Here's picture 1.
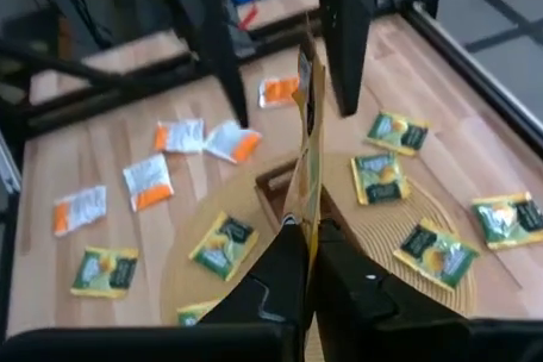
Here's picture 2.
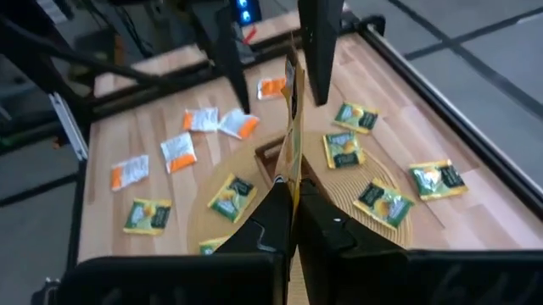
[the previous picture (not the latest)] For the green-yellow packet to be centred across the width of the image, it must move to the left.
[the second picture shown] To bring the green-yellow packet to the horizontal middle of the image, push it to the left.
